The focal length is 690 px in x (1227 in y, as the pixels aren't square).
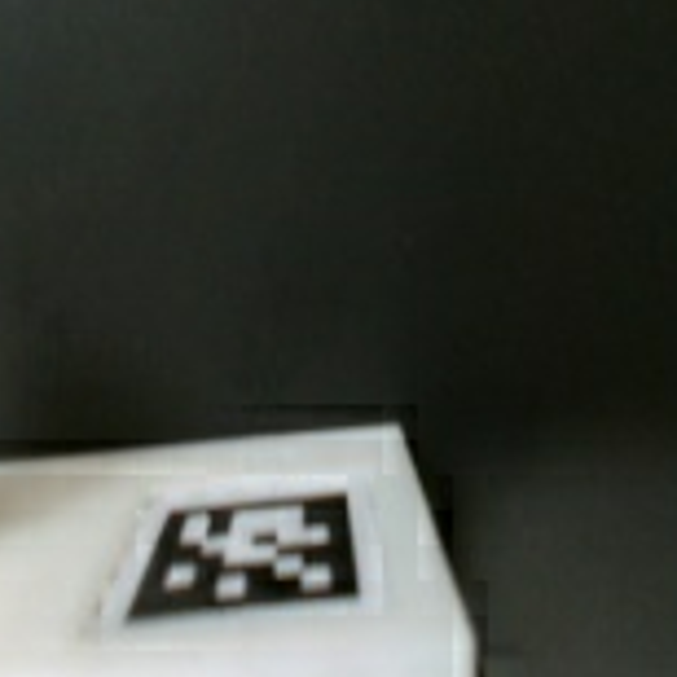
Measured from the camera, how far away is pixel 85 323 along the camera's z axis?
9.2 centimetres

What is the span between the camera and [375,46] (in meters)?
0.09

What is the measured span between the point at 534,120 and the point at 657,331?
0.076 feet

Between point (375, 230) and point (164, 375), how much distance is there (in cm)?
3.0

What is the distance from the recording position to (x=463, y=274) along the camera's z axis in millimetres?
92

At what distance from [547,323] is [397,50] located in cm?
2.8

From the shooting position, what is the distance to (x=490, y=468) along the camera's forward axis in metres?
0.10

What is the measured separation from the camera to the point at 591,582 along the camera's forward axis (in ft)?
0.32

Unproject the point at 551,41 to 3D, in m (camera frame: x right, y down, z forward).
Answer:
(0.027, -0.021, 0.089)

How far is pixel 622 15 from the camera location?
8.9cm

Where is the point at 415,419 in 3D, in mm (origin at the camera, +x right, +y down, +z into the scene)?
(10, 6, 94)

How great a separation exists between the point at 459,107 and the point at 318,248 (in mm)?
21

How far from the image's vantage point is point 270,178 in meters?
0.09

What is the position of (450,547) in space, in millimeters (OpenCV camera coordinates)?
(15, 16, 96)

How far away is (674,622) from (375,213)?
53 millimetres

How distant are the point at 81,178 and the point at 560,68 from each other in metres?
0.06

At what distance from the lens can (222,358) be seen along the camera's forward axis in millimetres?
93

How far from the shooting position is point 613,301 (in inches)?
3.67
